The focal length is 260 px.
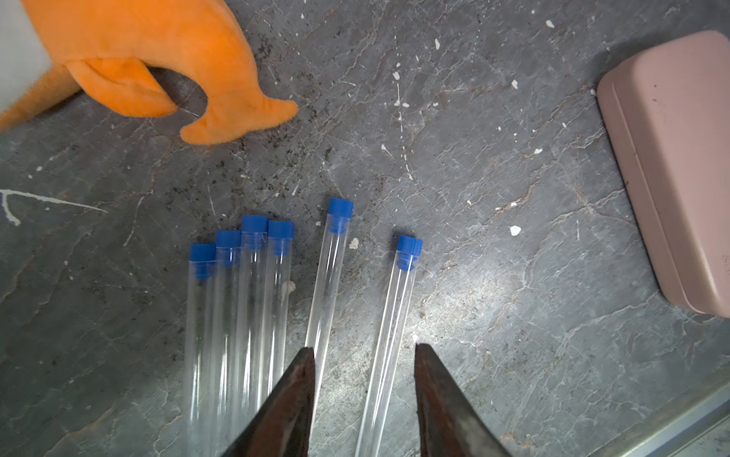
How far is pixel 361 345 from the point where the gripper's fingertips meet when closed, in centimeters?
8.2

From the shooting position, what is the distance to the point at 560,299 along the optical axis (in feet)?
0.585

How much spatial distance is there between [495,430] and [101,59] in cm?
31.8

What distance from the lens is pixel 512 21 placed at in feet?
0.608

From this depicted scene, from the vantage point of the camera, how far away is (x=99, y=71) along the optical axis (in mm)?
141

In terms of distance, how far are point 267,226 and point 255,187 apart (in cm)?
2.8

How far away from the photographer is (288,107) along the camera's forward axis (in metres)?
0.166

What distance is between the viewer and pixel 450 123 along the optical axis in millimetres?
180

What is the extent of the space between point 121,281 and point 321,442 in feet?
0.537

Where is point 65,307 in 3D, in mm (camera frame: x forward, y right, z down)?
(164, -192, 54)

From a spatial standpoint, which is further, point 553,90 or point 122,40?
point 553,90

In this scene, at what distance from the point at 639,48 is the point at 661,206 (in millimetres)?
114

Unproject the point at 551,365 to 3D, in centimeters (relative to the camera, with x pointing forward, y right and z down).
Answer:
(17.6, 12.8, 9.5)

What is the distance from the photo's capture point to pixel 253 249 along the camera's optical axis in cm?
16.4

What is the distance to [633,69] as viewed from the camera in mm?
159

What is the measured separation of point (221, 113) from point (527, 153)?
0.205 meters

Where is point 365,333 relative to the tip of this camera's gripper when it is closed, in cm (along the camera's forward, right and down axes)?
(7.7, 0.1, 2.2)

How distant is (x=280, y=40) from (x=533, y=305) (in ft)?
0.807

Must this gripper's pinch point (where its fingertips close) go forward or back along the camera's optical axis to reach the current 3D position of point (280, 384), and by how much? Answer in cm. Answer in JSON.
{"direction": "back", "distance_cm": 2.1}

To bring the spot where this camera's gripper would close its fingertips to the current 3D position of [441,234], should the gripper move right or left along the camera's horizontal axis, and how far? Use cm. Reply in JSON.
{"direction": "right", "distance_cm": 5.3}

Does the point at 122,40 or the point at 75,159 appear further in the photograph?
the point at 75,159

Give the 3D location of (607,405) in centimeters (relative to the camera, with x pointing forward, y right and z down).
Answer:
(17.6, 16.7, 12.1)

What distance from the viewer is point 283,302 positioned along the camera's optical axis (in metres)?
0.170

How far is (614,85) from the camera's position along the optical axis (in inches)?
6.72

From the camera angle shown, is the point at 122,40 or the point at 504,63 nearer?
the point at 122,40
